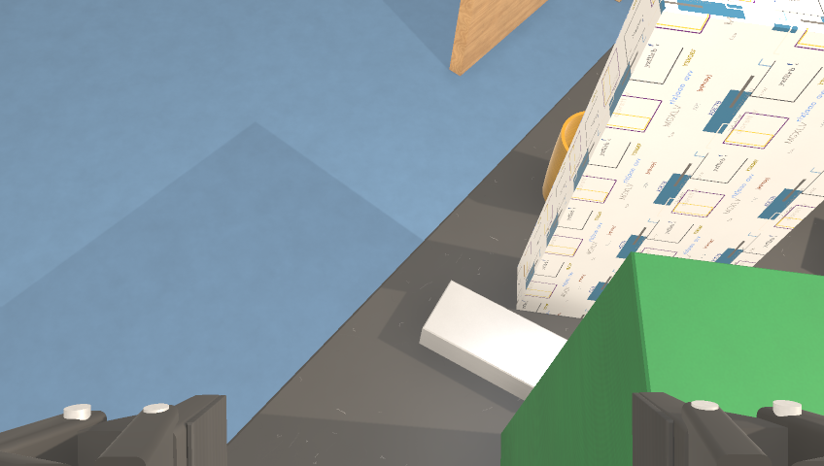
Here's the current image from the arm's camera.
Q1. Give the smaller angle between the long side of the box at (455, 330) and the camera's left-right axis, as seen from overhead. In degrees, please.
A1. 29 deg.

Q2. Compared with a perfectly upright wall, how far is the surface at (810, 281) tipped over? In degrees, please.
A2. 90 deg.

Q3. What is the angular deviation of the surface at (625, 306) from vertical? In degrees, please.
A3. 0 deg.

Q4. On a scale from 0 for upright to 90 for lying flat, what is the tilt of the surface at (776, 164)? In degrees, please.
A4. 0 deg.

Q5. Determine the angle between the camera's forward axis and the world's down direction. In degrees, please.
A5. 34 deg.

